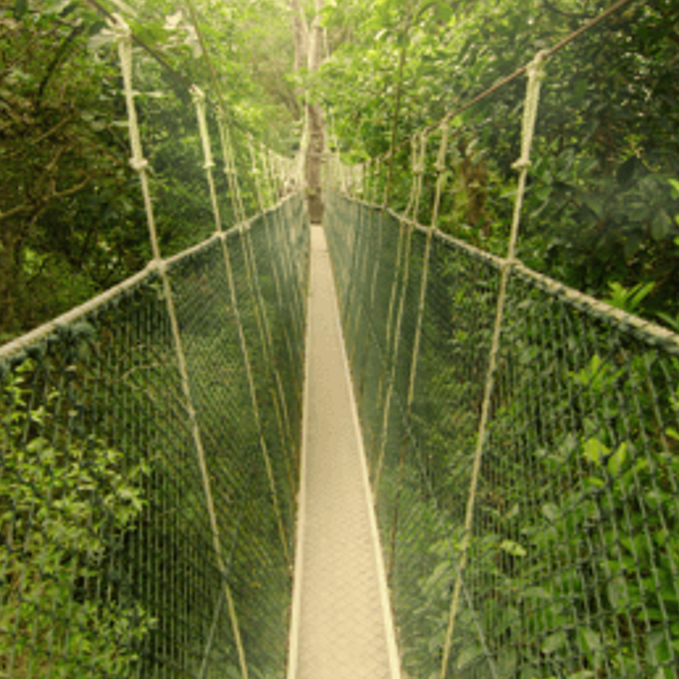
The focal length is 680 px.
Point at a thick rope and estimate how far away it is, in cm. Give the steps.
Location: (235, 314)
Edge pixels: (193, 93), (288, 561)
Span in pixels = sqrt((288 - 193)^2 + (561 - 93)^2) = 478 px
Real span: about 193.5 cm
Depth = focal length * real span / span in pixels = 680 * 193.5 / 478 = 275.3 cm
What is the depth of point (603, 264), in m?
2.501
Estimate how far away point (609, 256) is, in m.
2.470
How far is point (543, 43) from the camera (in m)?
2.622
